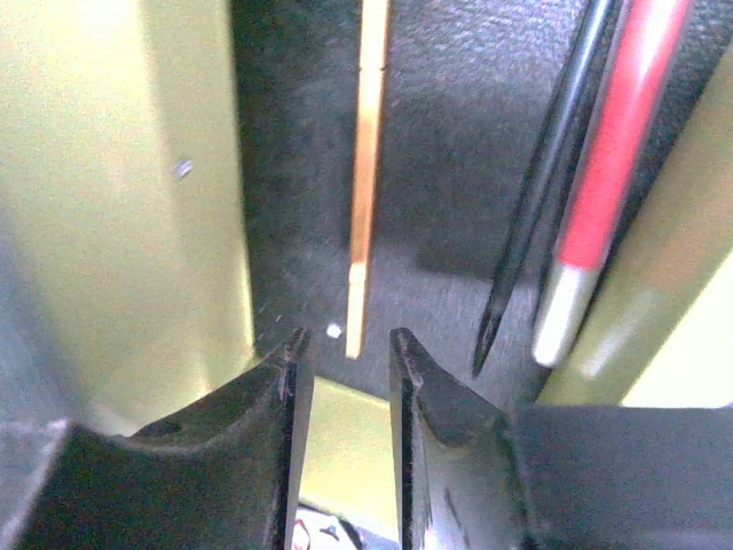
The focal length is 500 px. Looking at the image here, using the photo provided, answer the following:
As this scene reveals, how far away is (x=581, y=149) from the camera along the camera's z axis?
0.133 metres

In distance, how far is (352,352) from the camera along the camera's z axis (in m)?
0.207

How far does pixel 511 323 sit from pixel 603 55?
0.090 meters

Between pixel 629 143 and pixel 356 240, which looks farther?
pixel 356 240

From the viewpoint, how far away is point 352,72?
0.141 m

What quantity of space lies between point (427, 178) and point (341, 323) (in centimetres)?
7.5

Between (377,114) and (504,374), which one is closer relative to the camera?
(377,114)

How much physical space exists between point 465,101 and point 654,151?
0.168 ft

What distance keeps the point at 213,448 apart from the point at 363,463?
151mm

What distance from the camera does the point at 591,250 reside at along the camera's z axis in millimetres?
133

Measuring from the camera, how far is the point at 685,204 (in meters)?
0.103

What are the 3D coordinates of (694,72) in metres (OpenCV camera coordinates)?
(0.078, -0.048, 0.116)

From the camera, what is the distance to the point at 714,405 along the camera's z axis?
0.309ft

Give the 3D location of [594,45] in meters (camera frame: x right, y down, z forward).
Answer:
(0.053, -0.054, 0.114)

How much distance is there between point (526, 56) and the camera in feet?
0.407

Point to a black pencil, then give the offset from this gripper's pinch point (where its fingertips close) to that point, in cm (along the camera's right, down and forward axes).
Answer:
[535,189], offset (5.3, -4.3, -0.9)

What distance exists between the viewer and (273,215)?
7.13 inches

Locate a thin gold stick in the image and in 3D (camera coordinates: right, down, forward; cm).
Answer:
(365,173), at (0.0, -3.2, 15.5)

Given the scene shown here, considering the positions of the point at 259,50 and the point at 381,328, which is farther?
the point at 381,328

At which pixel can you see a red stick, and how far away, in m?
[616,150], 0.117 m
